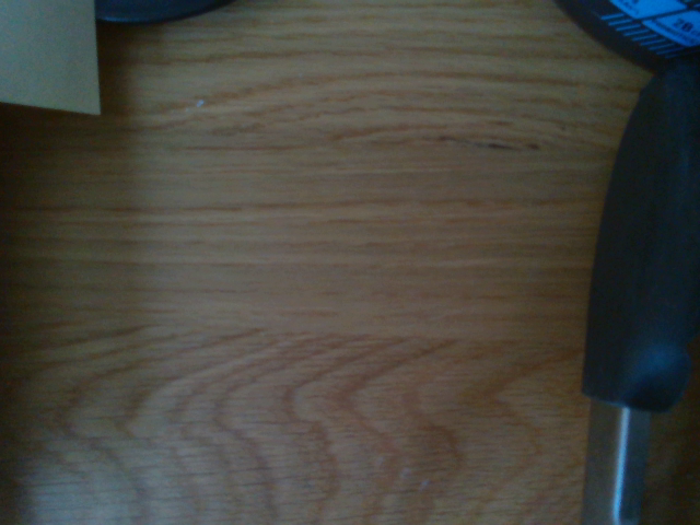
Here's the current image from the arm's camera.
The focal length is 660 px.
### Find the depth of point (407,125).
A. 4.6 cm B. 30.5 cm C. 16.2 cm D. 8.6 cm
C

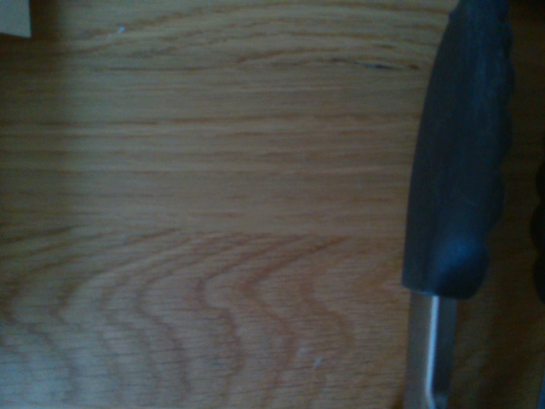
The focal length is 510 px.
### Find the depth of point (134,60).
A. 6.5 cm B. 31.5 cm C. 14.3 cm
C

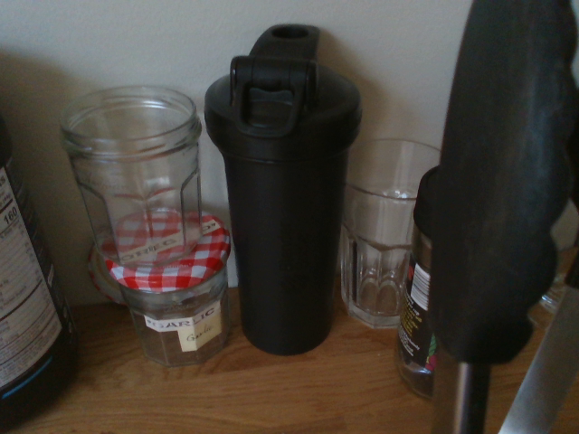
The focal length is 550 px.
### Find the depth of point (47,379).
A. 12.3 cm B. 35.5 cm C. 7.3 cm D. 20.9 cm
B

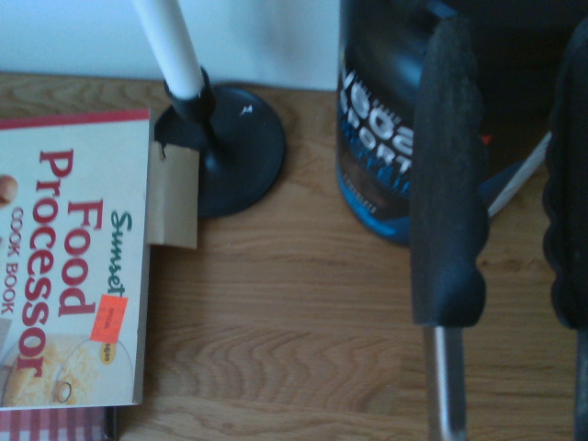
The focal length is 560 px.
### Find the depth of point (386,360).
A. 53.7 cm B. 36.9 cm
B

